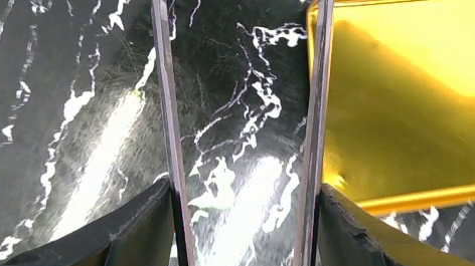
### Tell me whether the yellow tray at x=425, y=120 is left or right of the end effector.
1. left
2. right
2.

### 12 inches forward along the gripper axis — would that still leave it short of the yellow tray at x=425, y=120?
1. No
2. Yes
1.

